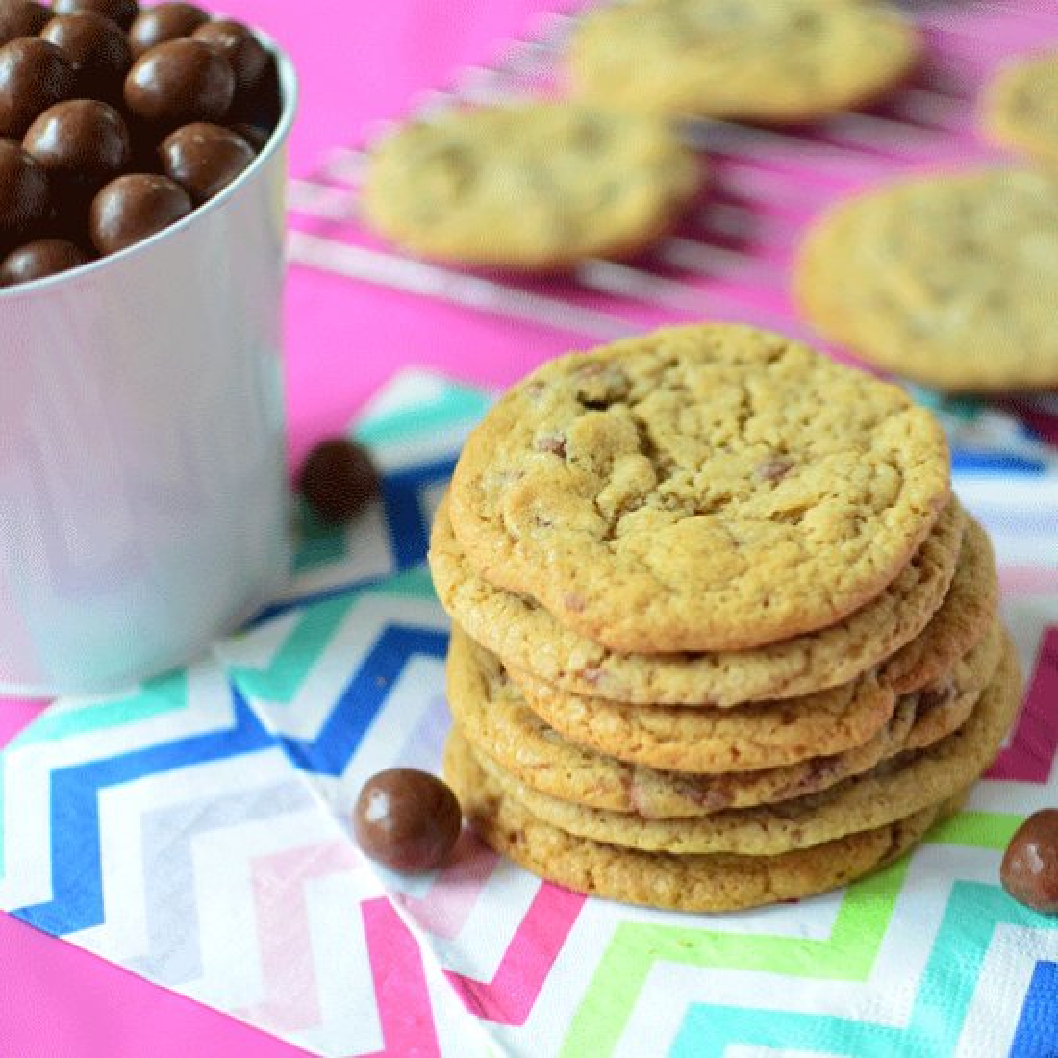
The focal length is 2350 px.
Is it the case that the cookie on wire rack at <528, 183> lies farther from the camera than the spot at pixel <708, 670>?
yes
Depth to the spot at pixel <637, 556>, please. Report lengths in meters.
0.385 m
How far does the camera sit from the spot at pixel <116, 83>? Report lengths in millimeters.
434 mm
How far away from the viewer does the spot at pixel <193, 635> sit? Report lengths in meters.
0.457 m
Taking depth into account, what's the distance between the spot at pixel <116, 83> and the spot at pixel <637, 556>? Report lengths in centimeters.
13.7 cm
